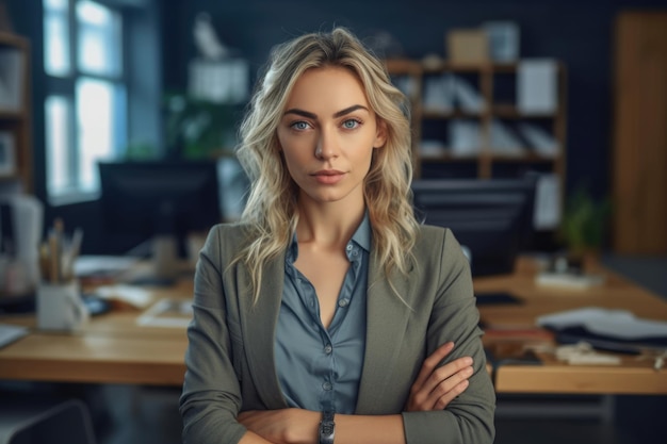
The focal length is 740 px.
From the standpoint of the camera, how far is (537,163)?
732 centimetres

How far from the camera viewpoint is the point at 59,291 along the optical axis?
79.4 inches

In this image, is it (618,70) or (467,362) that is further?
(618,70)

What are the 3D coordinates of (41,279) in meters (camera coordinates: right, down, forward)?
(-0.81, 0.16, 2.04)

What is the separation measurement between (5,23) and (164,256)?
239 cm

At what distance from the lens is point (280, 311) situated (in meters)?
1.37

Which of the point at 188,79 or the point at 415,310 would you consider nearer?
the point at 415,310

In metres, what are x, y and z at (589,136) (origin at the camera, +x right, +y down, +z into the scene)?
(2.62, -0.87, 7.52)

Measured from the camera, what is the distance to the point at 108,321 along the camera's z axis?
7.00ft

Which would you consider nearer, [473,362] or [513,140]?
[473,362]

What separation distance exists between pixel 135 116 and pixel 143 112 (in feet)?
0.27

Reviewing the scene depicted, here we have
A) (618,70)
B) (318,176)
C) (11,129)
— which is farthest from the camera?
(618,70)

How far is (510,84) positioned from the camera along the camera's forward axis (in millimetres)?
7414

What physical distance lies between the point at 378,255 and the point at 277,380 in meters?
0.30

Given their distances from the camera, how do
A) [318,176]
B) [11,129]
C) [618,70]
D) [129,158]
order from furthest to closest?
[618,70], [129,158], [11,129], [318,176]

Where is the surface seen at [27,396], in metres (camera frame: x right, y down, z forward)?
(-0.86, 0.49, 2.06)

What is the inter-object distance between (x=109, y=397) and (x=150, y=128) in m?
4.01

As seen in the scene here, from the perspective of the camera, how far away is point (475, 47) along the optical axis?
6941 millimetres

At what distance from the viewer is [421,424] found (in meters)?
1.29

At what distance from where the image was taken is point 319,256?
1447mm

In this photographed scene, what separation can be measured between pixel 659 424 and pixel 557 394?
50 centimetres

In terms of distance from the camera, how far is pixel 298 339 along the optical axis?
1348 millimetres

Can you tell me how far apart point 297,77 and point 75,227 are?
4.70 m
